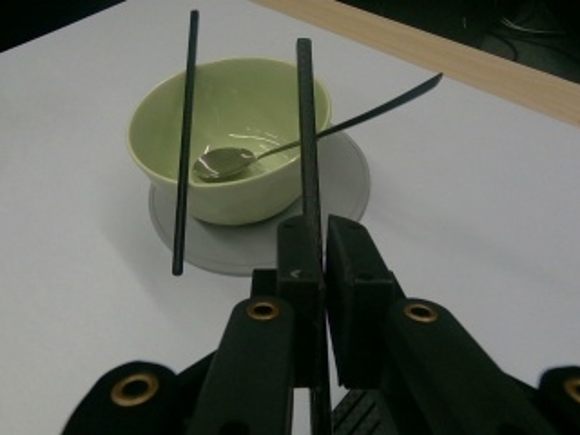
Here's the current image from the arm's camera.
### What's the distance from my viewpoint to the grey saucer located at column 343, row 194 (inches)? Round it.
11 in

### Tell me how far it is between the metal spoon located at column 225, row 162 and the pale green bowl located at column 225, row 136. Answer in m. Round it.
0.03 m

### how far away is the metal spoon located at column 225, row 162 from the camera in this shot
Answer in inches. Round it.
11 in

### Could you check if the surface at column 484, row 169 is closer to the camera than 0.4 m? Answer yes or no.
yes

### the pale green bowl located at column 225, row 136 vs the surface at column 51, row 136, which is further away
the surface at column 51, row 136

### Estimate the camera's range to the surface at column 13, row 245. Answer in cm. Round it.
27 cm

